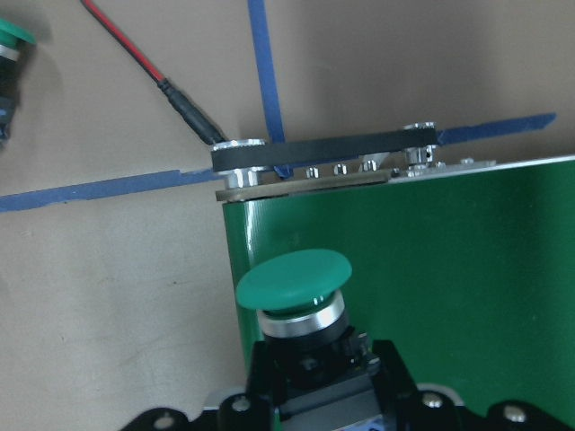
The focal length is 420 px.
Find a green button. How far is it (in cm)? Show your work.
Location: (298, 278)
Edges: (237, 288), (351, 271)
Size in pixels = sqrt((351 - 237)^2 + (288 - 271)^2) = 115 px
Real size: about 4.1 cm
Distance = focal length * real size / size in pixels = 420 * 4.1 / 115 = 15.0 cm
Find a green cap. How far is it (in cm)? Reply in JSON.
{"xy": [13, 33], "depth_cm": 21.3}
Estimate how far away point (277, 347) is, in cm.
13.8
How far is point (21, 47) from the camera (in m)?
0.227
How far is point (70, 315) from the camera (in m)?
0.256
